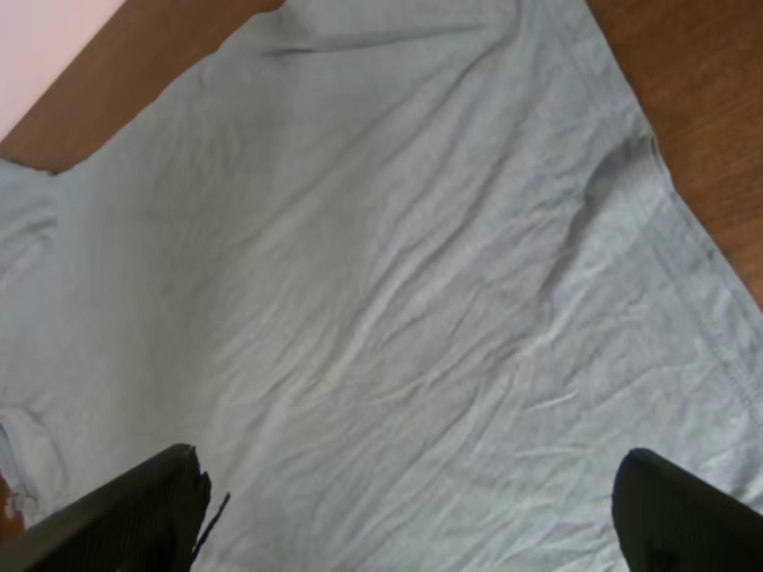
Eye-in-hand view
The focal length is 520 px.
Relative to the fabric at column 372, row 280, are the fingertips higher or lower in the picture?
Lower

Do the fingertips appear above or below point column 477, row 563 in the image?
Above

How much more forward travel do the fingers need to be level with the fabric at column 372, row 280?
26.1 centimetres

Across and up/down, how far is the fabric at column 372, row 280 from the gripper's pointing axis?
Left: 2.7 centimetres, down: 7.8 centimetres

